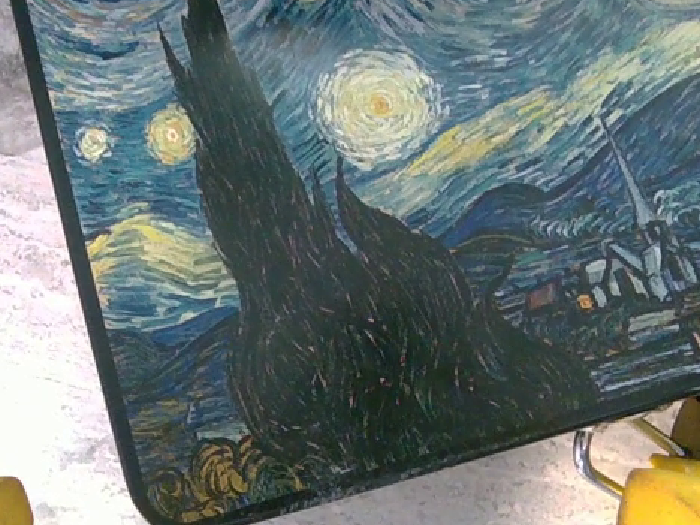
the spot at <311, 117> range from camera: 6in
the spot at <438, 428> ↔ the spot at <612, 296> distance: 2in
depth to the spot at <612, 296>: 6in
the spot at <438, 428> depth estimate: 5in
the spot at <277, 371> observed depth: 6in
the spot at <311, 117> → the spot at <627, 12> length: 3in
